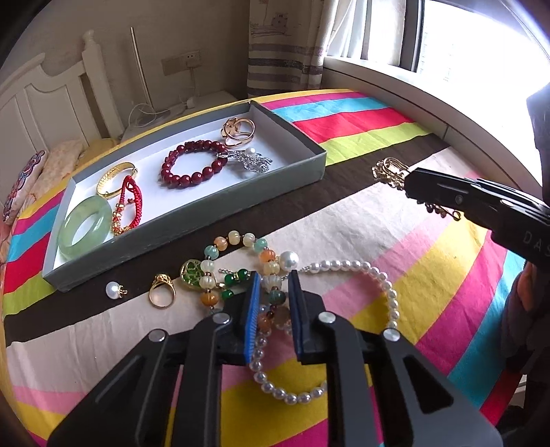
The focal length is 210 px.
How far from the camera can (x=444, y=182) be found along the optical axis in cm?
9.2

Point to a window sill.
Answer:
(430, 93)

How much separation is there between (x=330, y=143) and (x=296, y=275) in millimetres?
188

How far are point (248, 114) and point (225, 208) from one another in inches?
7.16

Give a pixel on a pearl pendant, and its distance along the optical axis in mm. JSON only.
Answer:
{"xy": [113, 290], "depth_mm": 119}

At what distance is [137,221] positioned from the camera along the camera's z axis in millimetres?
159

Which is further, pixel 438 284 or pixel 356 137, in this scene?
pixel 356 137

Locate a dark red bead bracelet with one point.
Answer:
[193,165]

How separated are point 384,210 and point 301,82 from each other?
529 millimetres

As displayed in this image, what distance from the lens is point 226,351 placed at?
6.4cm

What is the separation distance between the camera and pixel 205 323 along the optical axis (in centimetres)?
7.2

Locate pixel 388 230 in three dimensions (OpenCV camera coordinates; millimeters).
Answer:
(95, 3, 157)

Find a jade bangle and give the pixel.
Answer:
(86,232)

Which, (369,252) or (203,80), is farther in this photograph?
(203,80)

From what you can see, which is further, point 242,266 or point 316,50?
point 316,50

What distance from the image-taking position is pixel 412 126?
11.65 inches

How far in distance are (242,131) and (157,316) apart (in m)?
0.23

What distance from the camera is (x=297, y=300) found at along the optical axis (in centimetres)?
8.9

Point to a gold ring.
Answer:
(162, 292)

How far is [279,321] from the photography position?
0.12 metres

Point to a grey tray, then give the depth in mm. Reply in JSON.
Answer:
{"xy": [193, 220], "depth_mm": 150}

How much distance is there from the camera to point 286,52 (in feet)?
1.79

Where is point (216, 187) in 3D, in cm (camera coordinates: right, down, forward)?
(-5.3, -3.6, 19.0)
